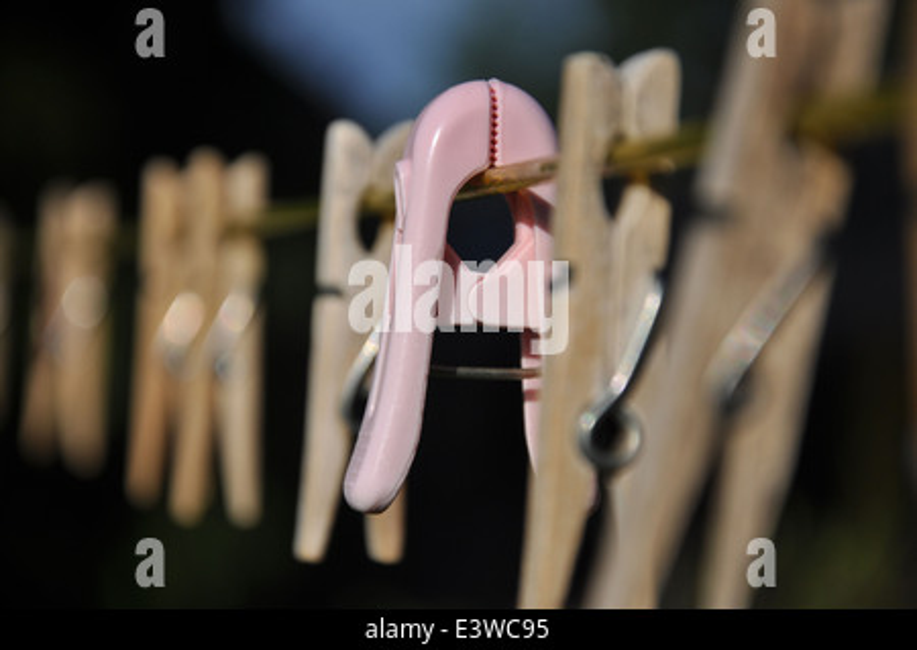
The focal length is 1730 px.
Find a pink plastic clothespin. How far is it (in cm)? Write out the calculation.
Position in the image: (422, 243)
Edges: (382, 508), (504, 84)
Size in pixels = √((504 − 382)² + (508 − 84)²) = 441 px
Real size ≈ 5.7 cm
Depth = focal length × real size / size in pixels = 1730 × 5.7 / 441 = 22.4 cm
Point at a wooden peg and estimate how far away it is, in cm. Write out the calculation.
Position in the image: (634, 288)
Edges: (606, 606), (655, 51)
Size in pixels = √((655 − 606)² + (606 − 51)²) = 557 px
Real size ≈ 7.6 cm
Depth = focal length × real size / size in pixels = 1730 × 7.6 / 557 = 23.6 cm
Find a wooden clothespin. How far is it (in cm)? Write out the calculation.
Position in the image: (594, 296)
Edges: (549, 606), (634, 60)
Size in pixels = √((634 − 549)² + (606 − 60)²) = 553 px
Real size ≈ 7.3 cm
Depth = focal length × real size / size in pixels = 1730 × 7.3 / 553 = 22.8 cm
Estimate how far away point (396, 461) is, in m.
0.22
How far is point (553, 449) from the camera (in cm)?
22.8
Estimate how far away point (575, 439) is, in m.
0.23
